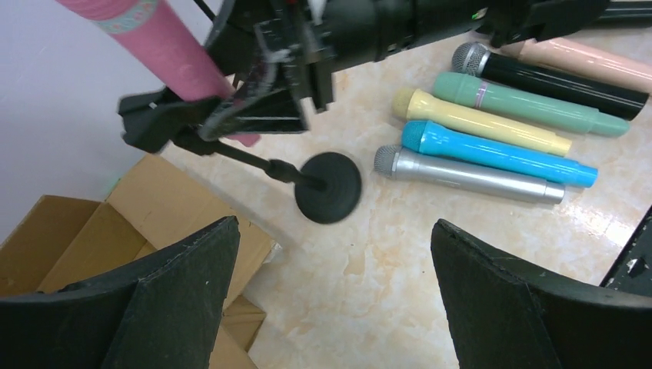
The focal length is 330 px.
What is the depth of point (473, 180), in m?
0.43
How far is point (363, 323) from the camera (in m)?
0.44
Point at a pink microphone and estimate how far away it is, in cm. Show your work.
Location: (557, 53)
Edge pixels: (576, 73), (583, 44)
Size in the image = sqrt((583 - 576)**2 + (73 - 44)**2) = 30 px
Real size ~ 3.6 cm
Depth = focal length * real size / size in the image = 330 * 3.6 / 30 = 39.6 cm
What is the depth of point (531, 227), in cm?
41.2
